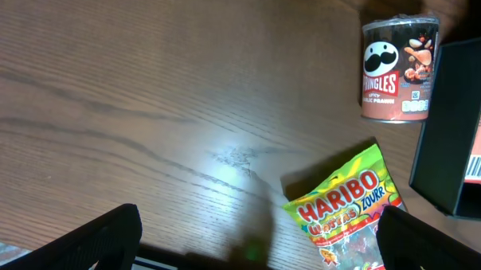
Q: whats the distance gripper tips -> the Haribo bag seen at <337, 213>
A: 26.2 cm
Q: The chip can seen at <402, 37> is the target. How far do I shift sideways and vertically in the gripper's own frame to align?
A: right by 14.0 cm; up by 4.1 cm
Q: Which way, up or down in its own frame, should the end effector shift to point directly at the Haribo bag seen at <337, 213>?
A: down
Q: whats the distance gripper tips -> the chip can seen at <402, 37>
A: 23.7 cm
